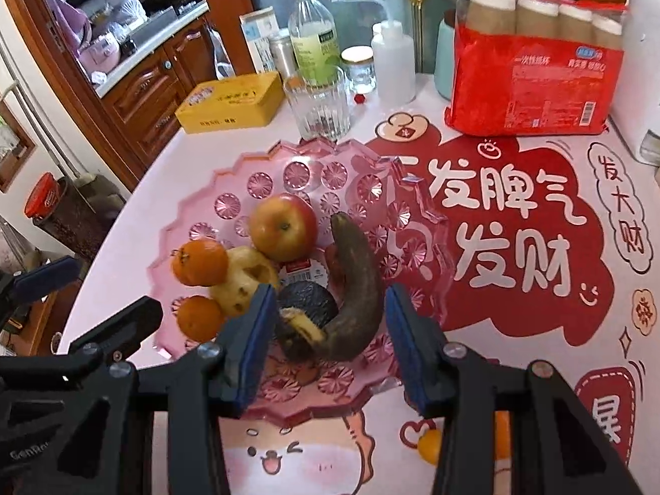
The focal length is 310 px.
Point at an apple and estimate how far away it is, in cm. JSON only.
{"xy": [283, 226], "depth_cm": 27.9}
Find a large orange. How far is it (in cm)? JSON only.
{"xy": [202, 261], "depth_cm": 22.2}
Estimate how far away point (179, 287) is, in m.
0.265
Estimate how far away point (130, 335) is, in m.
0.103
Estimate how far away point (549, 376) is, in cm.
6.0
